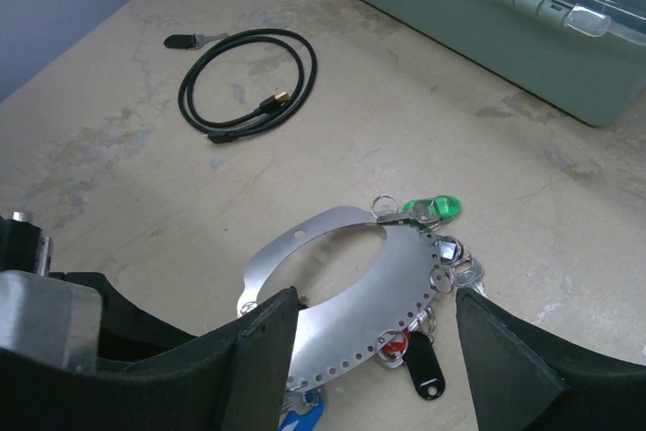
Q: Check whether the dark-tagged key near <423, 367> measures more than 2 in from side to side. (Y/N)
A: N
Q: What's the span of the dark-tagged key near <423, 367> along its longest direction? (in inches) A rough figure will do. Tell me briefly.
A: 2 in or so.
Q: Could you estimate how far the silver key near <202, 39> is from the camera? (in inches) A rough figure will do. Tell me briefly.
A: I'd estimate 19 in.
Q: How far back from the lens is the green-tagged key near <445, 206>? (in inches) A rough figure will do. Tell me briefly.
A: It's about 13 in away.
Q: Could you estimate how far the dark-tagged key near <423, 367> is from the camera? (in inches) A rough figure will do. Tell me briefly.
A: Approximately 11 in.
